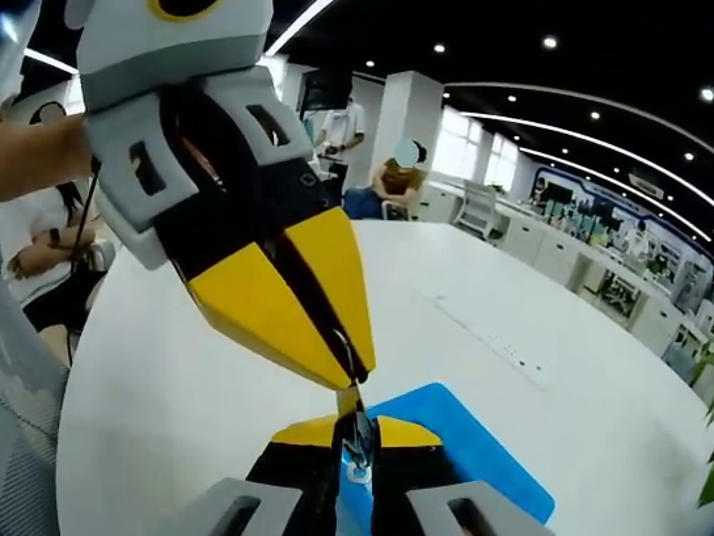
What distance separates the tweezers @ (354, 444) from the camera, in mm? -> 90
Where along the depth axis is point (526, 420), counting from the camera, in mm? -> 263
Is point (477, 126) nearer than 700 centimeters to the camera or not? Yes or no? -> Yes
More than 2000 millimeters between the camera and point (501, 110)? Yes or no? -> Yes
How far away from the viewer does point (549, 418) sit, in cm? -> 26.3
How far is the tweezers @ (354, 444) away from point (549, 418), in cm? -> 33.9
